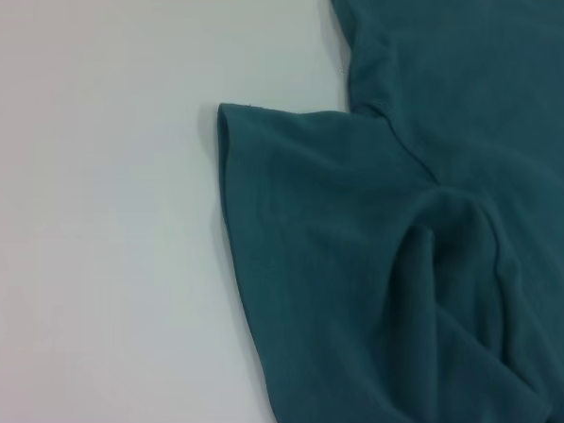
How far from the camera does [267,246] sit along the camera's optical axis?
0.753 feet

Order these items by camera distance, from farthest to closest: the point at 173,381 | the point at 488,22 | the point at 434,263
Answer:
the point at 488,22
the point at 434,263
the point at 173,381

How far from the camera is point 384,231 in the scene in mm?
249

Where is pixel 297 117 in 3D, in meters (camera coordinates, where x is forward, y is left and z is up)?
(0.264, -0.007, 0.043)

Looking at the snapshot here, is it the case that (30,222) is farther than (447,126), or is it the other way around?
(447,126)

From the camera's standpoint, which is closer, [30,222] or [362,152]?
[30,222]

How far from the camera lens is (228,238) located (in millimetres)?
222

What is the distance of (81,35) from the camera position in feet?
0.81

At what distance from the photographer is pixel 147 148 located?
9.01 inches

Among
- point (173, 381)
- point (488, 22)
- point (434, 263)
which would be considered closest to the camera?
point (173, 381)

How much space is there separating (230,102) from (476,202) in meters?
0.12

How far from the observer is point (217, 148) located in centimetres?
24.2

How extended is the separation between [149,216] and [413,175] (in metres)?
0.13

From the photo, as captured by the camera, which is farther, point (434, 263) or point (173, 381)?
point (434, 263)

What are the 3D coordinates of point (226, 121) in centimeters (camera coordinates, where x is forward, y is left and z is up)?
(24.7, 2.4, 3.9)

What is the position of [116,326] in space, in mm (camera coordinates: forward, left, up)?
(189, 54, -38)

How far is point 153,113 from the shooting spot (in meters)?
0.24

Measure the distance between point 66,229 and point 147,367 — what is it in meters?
0.06

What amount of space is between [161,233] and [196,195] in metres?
0.02

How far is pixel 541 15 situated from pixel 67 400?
383 mm

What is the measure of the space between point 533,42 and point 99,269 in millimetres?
317

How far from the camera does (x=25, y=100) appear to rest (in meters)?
0.22

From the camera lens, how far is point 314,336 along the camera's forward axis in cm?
22.0
